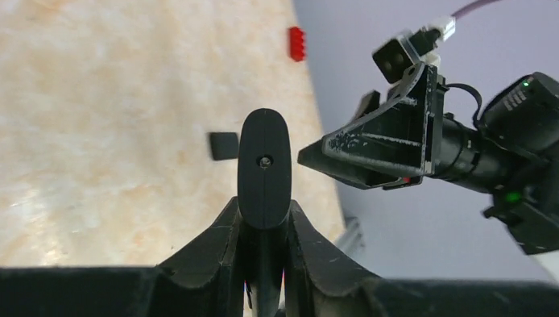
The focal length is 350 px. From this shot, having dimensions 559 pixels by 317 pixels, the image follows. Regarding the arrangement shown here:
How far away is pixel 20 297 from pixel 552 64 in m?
0.792

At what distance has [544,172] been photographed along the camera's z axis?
0.313 meters

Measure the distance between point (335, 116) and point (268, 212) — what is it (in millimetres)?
769

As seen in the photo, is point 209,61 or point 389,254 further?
point 389,254

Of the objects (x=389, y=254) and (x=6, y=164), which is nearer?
(x=6, y=164)

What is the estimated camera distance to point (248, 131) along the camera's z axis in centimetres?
9.8

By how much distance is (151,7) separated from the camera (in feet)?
1.384

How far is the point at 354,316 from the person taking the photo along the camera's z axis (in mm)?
46

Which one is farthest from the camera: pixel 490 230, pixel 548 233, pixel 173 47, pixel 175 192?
pixel 490 230

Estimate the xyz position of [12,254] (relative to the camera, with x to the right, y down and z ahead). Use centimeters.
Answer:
(-21.5, 7.7, 26.6)

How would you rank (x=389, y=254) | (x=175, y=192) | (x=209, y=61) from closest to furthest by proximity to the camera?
(x=175, y=192) < (x=209, y=61) < (x=389, y=254)

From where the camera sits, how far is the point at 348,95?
32.07 inches

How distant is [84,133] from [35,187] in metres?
0.068

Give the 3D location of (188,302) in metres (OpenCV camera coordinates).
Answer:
(-0.013, 0.020, 0.048)

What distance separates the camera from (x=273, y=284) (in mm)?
114

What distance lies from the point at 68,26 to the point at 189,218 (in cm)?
24.6

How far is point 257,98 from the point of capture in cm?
59.2

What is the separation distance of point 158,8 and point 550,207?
0.470m

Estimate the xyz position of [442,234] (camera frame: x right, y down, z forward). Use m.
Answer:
(0.363, 0.169, 0.788)

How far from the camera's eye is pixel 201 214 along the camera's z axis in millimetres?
446

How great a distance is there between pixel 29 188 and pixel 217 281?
289mm

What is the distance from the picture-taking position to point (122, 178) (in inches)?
14.10

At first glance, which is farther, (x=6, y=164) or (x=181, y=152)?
(x=181, y=152)
